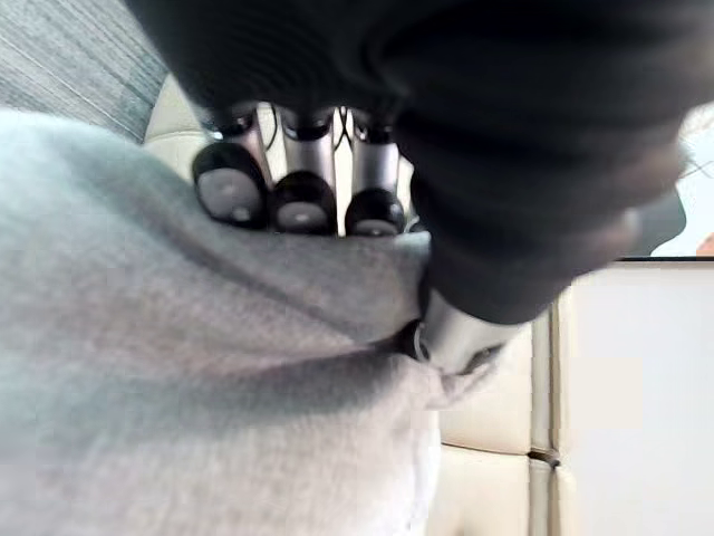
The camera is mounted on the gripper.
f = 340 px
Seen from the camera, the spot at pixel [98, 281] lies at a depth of 8.7 centimeters.
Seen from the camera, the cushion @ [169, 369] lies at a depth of 9.2 centimeters.
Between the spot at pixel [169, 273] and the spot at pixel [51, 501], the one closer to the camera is the spot at pixel [51, 501].
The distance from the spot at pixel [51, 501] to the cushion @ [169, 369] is 3.4 centimeters.
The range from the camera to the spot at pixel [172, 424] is 8.6 centimeters.
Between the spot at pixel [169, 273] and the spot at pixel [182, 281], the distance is 0.4 centimeters.
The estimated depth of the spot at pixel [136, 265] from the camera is 9.1 centimeters.
